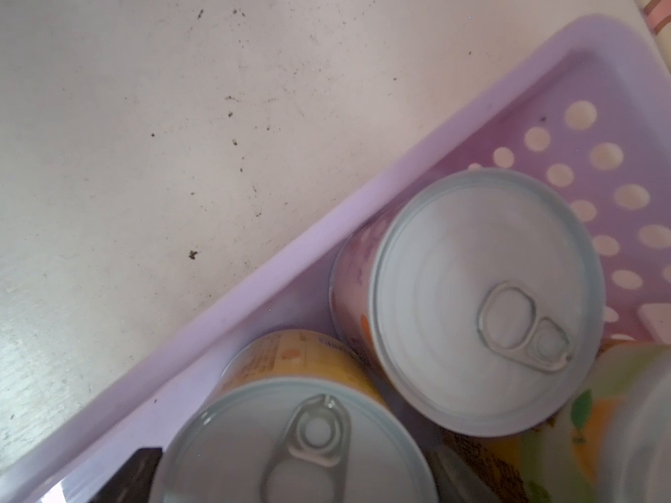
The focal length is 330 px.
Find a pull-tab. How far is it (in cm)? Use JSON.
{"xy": [541, 349], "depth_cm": 9.6}
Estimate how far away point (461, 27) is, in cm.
17.9
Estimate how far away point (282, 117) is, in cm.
16.0
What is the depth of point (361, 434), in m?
0.08
